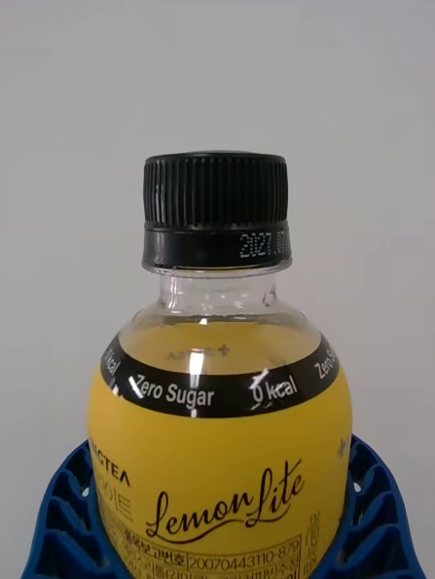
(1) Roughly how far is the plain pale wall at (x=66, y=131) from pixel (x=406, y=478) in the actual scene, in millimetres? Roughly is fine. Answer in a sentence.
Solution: Going straight from the plain pale wall at (x=66, y=131) to pixel (x=406, y=478) covers 331 millimeters.
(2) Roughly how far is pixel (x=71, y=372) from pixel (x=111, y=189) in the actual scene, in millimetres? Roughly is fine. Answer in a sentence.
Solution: Going straight from pixel (x=71, y=372) to pixel (x=111, y=189) covers 144 millimeters.
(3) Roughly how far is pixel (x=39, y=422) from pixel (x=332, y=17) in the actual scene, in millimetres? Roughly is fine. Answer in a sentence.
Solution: Going straight from pixel (x=39, y=422) to pixel (x=332, y=17) covers 359 millimeters.
